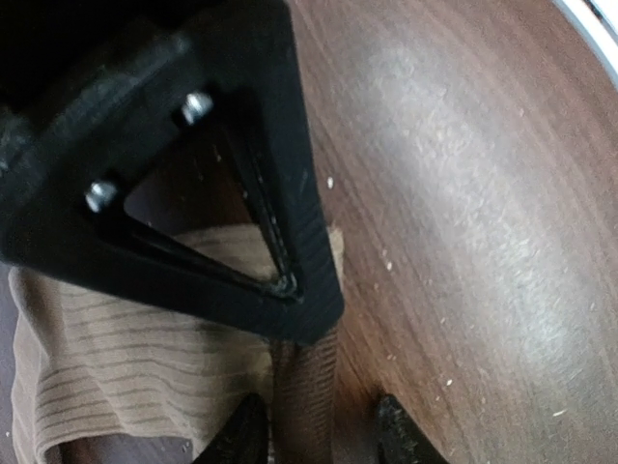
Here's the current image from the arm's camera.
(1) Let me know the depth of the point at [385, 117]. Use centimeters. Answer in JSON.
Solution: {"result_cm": 9.5}
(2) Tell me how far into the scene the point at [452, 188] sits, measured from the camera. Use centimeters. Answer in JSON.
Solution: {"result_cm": 9.1}
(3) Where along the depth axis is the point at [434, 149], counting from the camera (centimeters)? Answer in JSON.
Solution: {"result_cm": 9.2}
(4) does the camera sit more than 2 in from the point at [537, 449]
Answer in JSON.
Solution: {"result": true}
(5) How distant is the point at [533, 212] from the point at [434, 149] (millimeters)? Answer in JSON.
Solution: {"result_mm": 38}
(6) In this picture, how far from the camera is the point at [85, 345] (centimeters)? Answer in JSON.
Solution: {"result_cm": 10.7}
